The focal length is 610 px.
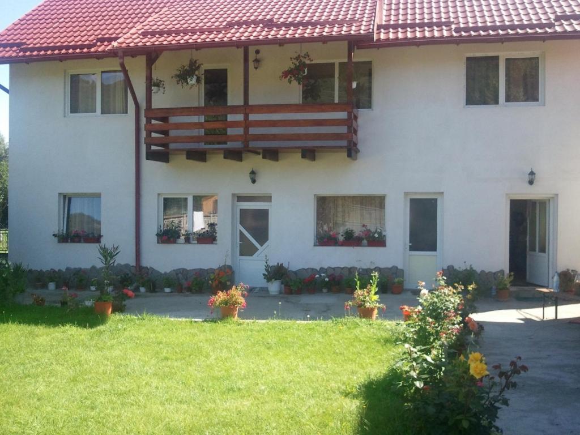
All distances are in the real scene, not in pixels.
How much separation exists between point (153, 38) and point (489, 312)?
8.91 m

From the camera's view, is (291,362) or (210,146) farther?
(210,146)

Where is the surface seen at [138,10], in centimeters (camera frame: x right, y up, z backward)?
(-402, 549, -1625)

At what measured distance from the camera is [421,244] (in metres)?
13.7

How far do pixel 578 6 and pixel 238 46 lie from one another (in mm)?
7383

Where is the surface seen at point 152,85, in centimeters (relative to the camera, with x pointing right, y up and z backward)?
(-319, 305, -1416)

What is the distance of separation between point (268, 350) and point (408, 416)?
3.07 meters

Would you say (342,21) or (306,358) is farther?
(342,21)

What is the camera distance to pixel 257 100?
1418 cm

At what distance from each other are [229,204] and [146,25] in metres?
4.62

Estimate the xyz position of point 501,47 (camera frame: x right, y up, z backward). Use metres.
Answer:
(4.55, 3.65, -13.19)

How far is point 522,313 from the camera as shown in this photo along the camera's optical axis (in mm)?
11055

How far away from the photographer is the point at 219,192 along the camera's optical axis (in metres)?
14.4

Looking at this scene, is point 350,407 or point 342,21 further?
point 342,21

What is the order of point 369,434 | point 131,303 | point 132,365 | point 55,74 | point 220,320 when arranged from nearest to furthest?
1. point 369,434
2. point 132,365
3. point 220,320
4. point 131,303
5. point 55,74

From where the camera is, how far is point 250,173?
14.0m

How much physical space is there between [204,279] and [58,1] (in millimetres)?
9403

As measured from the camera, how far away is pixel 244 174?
46.7ft

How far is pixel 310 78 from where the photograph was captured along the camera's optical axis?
14086 mm

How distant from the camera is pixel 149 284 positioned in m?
14.2

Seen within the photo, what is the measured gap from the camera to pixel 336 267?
45.1ft

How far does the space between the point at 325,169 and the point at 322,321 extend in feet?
16.2

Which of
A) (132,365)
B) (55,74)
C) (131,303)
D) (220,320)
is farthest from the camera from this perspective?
(55,74)
